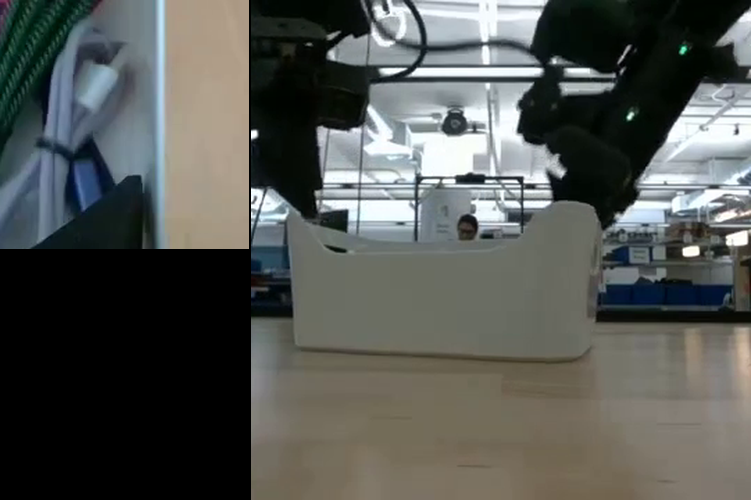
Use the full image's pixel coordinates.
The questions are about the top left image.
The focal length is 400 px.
**In this picture, how far from the camera is point <125, 137>, in inches?**
6.3 inches

**Point <242, 155> or point <77, 30>, farther from camera?**
point <242, 155>

**Is point <59, 137> at a shallower depth than point <184, 94>?**
yes

**Point <196, 26> is how far from point <242, 155>, in inches?**
2.5 inches

